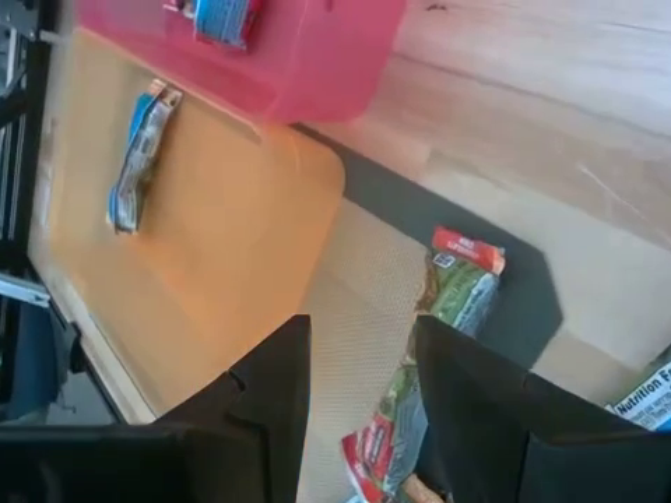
Report the depth value at the spot at pixel column 523, row 363. Reply in plain English. Close to 19.5 centimeters.
The spot at pixel column 320, row 165: more than 10 centimeters from the lens or not? True or false? True.
How far does the spot at pixel column 564, row 436 lie from the point of view of this shot? Reply in plain English. It's 5.6 centimeters away.
I'm trying to tell which is farther from the camera, the spot at pixel column 65, row 48 or the spot at pixel column 315, row 119. Reply in plain English. The spot at pixel column 65, row 48 is further.
How far is the spot at pixel column 126, row 344 from where the picture was taken? Reply in plain English. 43.5 centimeters or so.
How far into the scene is the spot at pixel column 264, row 308, counting from the camera? Reply in plain English. Depth: 30.0 centimeters.
How much distance lies between the spot at pixel column 315, row 119 and the spot at pixel column 126, row 344, point to point? Reply in plain English. I'd say 32.9 centimeters.
Straight-line distance, the spot at pixel column 523, row 363 to the spot at pixel column 264, row 308? Reply in plain English. approx 16.5 centimeters
